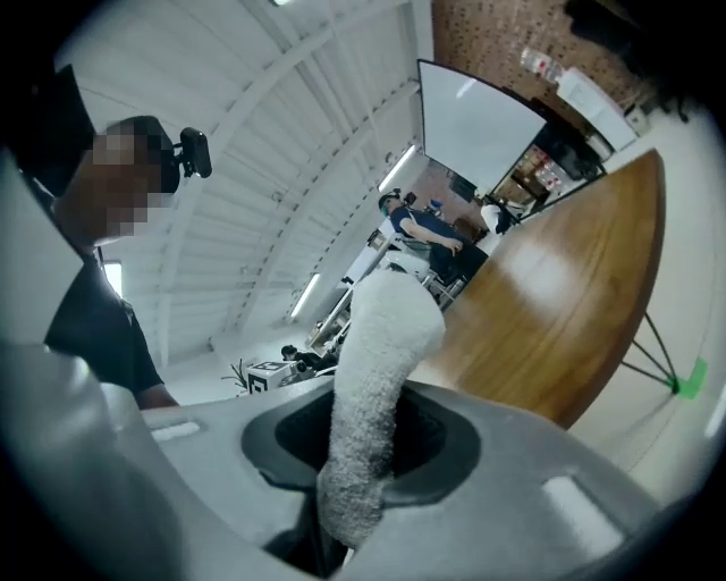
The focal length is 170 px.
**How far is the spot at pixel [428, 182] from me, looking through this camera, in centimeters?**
432.5cm.

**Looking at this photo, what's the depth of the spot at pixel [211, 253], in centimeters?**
171.9cm.

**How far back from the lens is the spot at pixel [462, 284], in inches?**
116.5in.

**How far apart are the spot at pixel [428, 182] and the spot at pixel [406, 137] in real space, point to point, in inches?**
61.0in.

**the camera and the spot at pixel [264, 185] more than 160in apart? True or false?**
False.

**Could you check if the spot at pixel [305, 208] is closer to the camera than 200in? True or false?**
True.

